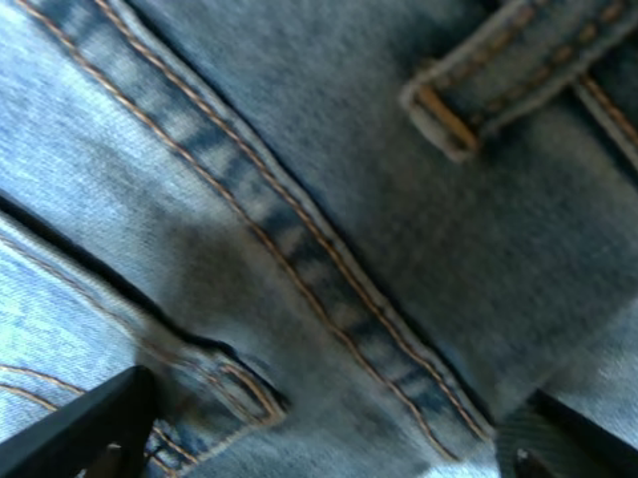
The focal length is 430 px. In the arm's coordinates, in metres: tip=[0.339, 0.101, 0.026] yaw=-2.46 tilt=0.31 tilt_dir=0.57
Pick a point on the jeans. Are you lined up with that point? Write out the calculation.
Jeans: pixel (287, 211)
Going straight down, the gripper lands at: (321, 392)
Error right in the picture ≈ -0.006 m
Error up in the picture ≈ 0.042 m
Picture right, in the arm's axes = (cos(yaw), sin(yaw)) = (cos(-2.46), sin(-2.46)) = (-0.777, -0.630)
Picture up, in the arm's axes = (-sin(yaw), cos(yaw)) = (0.630, -0.777)
Move = error right · picture right + error up · picture up = -0.006 · (-0.777, -0.630) + 0.042 · (0.630, -0.777) = (0.031, -0.029) m
New position = tip + move = (0.339, 0.101) + (0.031, -0.029) = (0.370, 0.072) m
Length of the move = √(0.031² + (-0.029)²) = 0.042 m
Lined up (within 0.02 m)? 0.042 ≥ 0.02, so no
